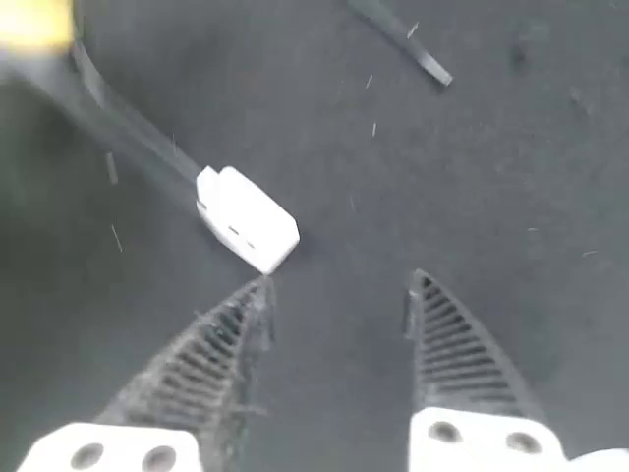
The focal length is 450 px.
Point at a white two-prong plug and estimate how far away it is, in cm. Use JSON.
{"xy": [248, 232], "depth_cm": 22.9}
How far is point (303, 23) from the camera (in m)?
0.246
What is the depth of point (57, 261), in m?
0.229
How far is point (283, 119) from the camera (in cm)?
24.8
